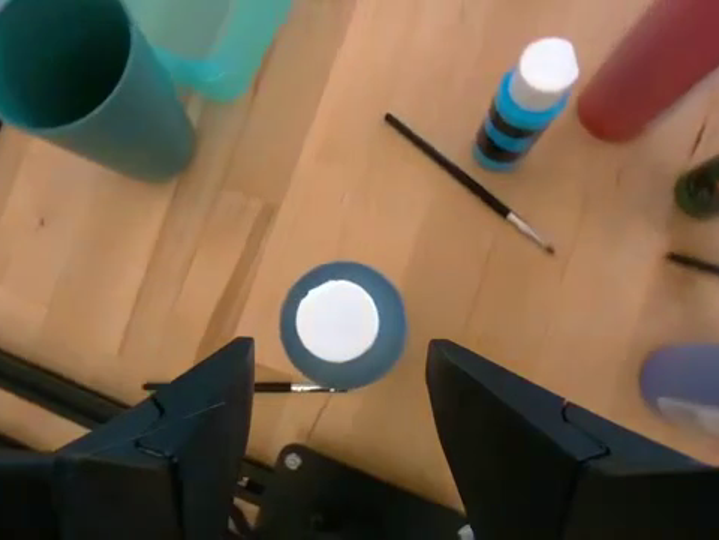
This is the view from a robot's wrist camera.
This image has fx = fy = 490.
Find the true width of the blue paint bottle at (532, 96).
It's about 1.2 inches across.
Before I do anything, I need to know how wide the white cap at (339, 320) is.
I'd estimate 1.0 inches.
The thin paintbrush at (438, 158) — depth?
Estimated at 12.7 inches.
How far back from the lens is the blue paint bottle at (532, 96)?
I'd say 9.0 inches.
